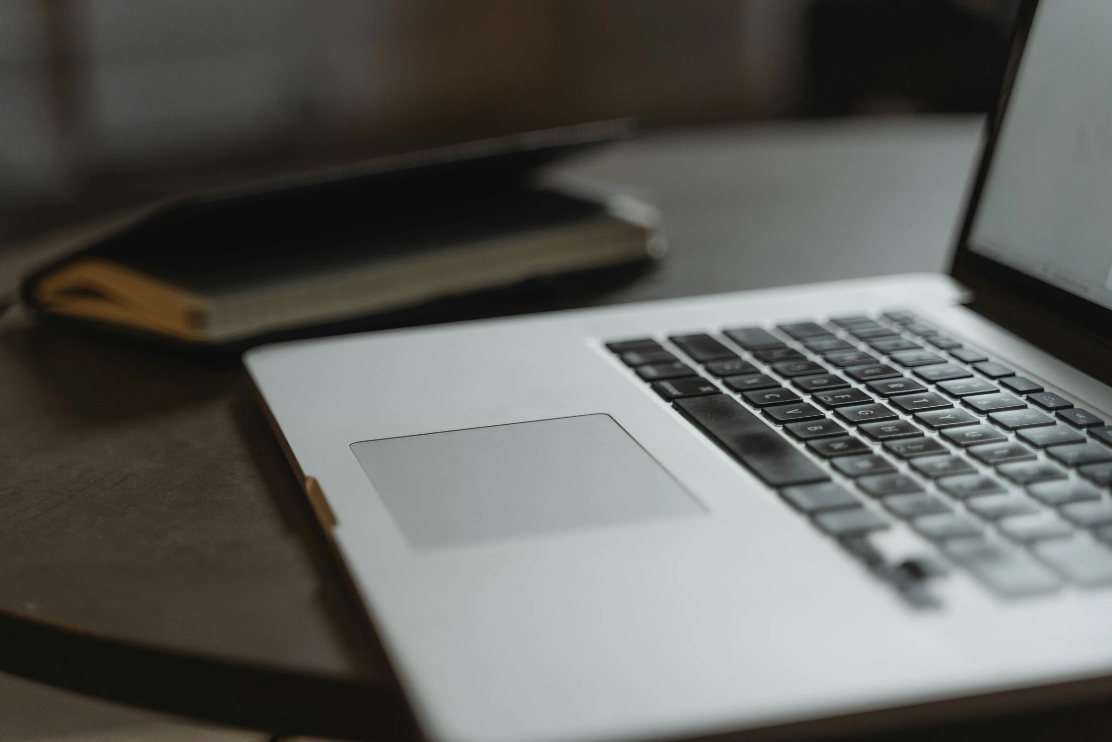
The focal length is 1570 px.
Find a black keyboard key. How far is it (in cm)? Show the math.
Pixel: (751, 441)
Opposite edges: (677, 399), (825, 481)
Size in the image = sqrt((825 - 677)^2 + (481 - 399)^2) = 169 px
Physical size ≈ 4.4 cm
Depth = focal length * physical size / size in the image = 1570 * 4.4 / 169 = 40.9 cm
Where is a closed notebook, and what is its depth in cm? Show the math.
Pixel: (347, 247)
Opposite edges: (27, 296), (649, 207)
Size in the image = sqrt((649 - 27)^2 + (296 - 207)^2) = 628 px
Physical size ≈ 23.1 cm
Depth = focal length * physical size / size in the image = 1570 * 23.1 / 628 = 57.8 cm
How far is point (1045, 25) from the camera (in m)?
0.491
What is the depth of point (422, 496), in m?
0.385
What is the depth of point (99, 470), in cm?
43.4
